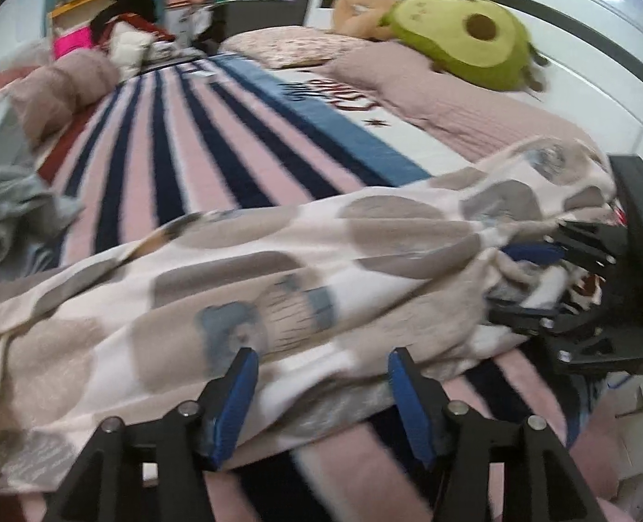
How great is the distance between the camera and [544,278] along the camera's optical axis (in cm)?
18.2

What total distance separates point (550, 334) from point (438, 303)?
8.5 centimetres

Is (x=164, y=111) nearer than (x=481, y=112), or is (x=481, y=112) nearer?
(x=481, y=112)

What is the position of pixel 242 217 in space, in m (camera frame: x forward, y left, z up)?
(0.210, 0.060, 0.034)

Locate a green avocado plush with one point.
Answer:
(464, 38)

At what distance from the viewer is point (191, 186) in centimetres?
25.8

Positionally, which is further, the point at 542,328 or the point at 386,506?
the point at 542,328

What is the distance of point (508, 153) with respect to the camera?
288 mm

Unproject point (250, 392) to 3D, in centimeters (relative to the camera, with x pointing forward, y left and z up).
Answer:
(10.2, 2.9, -5.2)

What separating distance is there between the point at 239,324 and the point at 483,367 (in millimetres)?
152

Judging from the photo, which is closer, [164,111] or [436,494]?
[436,494]

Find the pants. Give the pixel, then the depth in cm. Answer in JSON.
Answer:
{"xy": [279, 291], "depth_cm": 15.1}

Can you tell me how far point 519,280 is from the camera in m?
0.181

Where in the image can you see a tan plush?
(358, 8)

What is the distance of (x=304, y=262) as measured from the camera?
19.0 cm

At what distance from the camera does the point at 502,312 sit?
0.545 feet

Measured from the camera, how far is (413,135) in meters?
0.390

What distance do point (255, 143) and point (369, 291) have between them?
0.263 metres

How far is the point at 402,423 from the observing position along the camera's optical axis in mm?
127

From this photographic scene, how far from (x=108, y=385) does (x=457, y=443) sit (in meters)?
0.159
